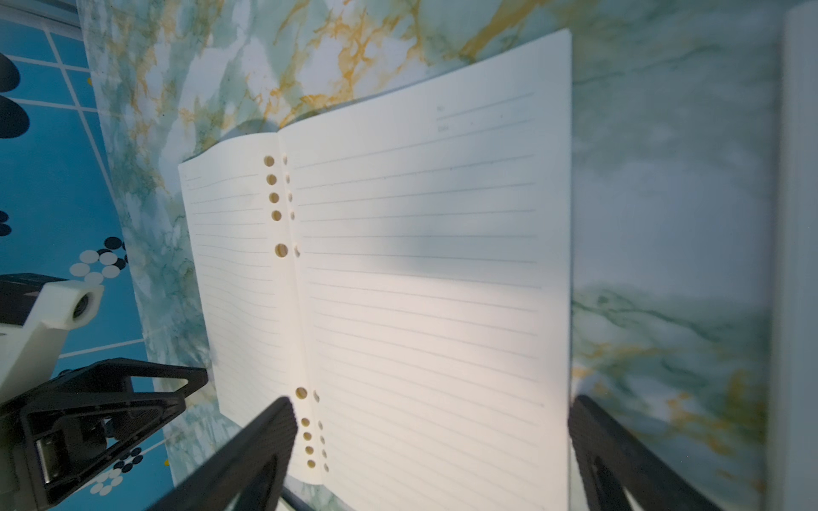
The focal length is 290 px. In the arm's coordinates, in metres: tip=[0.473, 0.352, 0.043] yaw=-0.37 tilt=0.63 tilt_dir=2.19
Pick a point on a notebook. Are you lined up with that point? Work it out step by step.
Notebook: at (421, 265)
Spot straight below the gripper: (459, 371)
Offset right in the picture ≈ -0.018 m
Offset up in the picture ≈ 0.041 m
Picture right, in the arm's axes = (cos(yaw), sin(yaw)) = (cos(-0.37), sin(-0.37)) = (0.932, -0.362)
Picture up, in the arm's axes = (-sin(yaw), cos(yaw)) = (0.362, 0.932)
Move = offset right * picture right + offset up * picture up = -0.018 * (0.932, -0.362) + 0.041 * (0.362, 0.932) = (-0.002, 0.045) m
Goal = tip + move = (0.473, 0.352) + (-0.002, 0.045) = (0.471, 0.397) m
Distance to move = sqrt((-0.002)^2 + 0.045^2) = 0.045 m
Lined up (within 0.02 m)? 0.045 >= 0.02, so no
